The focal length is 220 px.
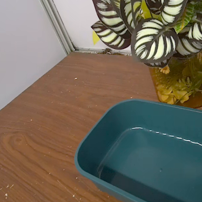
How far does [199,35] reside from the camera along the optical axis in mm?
258

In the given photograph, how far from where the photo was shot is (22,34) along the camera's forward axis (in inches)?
31.14

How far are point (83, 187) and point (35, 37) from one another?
58.6 cm

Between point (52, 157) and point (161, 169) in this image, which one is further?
point (52, 157)

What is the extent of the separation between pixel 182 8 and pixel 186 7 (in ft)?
0.083

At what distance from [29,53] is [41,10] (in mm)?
153

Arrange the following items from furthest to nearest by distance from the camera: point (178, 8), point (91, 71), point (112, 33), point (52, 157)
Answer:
point (91, 71), point (52, 157), point (112, 33), point (178, 8)

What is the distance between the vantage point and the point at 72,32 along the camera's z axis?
85.9 cm

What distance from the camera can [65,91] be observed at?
2.330 ft

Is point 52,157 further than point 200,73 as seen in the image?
Yes

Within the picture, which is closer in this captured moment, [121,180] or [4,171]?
[121,180]

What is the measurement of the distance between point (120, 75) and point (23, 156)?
0.328 m

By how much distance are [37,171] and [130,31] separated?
0.338 m

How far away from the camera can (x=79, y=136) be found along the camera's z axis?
51.8 cm

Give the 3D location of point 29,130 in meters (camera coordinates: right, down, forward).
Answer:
(-0.185, 0.074, 0.616)

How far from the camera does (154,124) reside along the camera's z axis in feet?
1.365

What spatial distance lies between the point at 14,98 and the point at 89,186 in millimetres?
504

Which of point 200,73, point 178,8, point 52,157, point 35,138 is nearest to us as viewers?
point 178,8

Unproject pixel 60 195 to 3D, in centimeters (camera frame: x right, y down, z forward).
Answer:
(-6.9, 16.0, 41.2)

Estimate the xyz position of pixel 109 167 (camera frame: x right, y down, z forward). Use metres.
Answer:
(0.018, 0.117, 0.414)

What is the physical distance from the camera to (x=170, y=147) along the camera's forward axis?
39.1cm

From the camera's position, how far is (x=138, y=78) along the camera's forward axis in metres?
0.616

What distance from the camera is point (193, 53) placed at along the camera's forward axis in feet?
0.949
